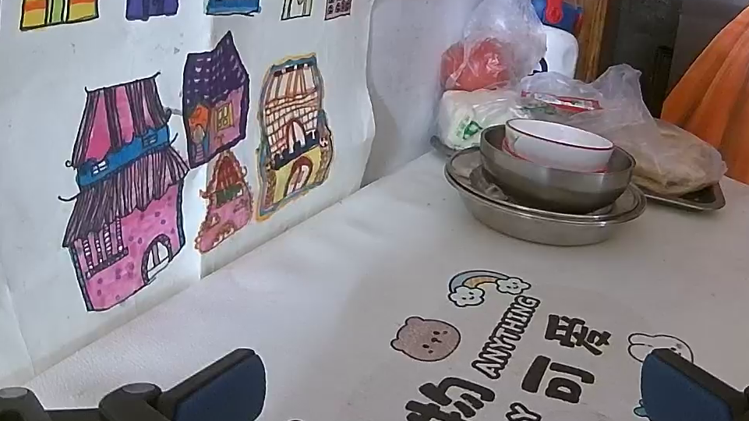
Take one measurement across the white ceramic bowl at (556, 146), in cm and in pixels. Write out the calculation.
Real size ≈ 8.3 cm
Edge pixels: (505, 135), (610, 156)
Size in the image = √((610 - 505)² + (156 - 135)²) = 107 px
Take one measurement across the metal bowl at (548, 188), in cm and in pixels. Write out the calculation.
Real size ≈ 11.7 cm
Edge pixels: (482, 159), (628, 187)
Size in the image = √((628 - 482)² + (187 - 159)²) = 149 px
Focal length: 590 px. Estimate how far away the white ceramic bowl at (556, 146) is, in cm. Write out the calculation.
Depth = focal length · real size / size in the image = 590 · 8.3 / 107 = 45.8 cm
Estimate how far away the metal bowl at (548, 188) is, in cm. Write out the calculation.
Depth = focal length · real size / size in the image = 590 · 11.7 / 149 = 46.3 cm
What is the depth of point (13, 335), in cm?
20.4
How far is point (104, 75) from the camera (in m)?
0.23
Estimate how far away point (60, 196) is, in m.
0.22
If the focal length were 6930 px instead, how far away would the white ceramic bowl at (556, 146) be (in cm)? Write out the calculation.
Depth = focal length · real size / size in the image = 6930 · 8.3 / 107 = 537.6 cm
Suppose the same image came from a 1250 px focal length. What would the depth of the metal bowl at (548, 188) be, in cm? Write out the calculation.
Depth = focal length · real size / size in the image = 1250 · 11.7 / 149 = 98.2 cm
